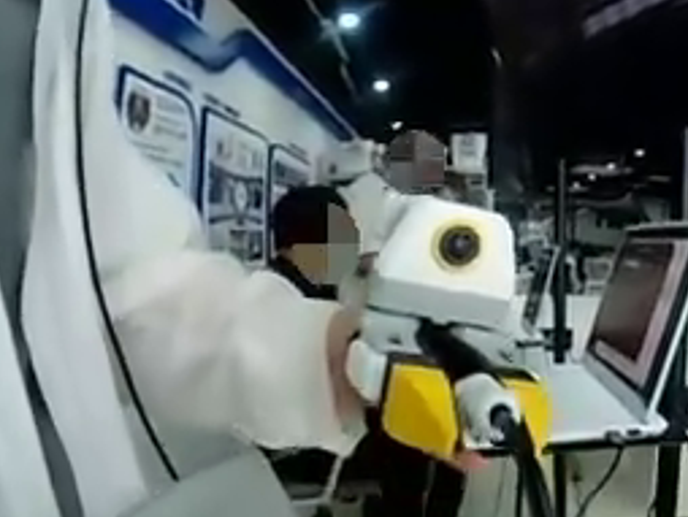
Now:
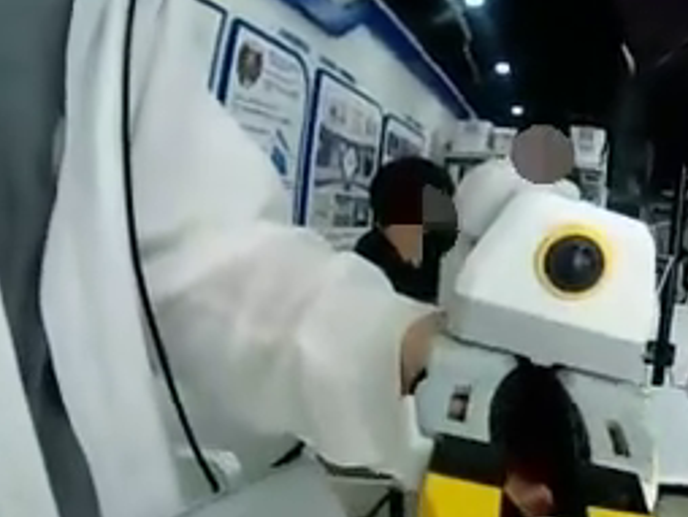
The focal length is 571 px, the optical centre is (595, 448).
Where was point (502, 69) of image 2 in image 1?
[380, 86]
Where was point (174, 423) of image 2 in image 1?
[136, 422]
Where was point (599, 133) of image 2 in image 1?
[481, 138]
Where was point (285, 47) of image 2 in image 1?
[170, 88]
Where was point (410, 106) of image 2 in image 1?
[293, 134]
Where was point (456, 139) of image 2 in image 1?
[340, 161]
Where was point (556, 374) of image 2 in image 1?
[452, 330]
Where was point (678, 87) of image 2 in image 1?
[545, 85]
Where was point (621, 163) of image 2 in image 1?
[501, 164]
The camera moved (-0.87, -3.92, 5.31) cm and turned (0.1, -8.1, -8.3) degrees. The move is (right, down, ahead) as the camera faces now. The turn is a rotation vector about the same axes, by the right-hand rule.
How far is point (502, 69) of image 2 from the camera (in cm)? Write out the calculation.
In image 1: (380, 86)
Lens distortion: too large to triangulate
Depth by eye ≈ 371.4 cm
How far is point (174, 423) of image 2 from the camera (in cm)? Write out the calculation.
In image 1: (136, 422)
Lens distortion: too large to triangulate
Depth by eye ≈ 25.8 cm
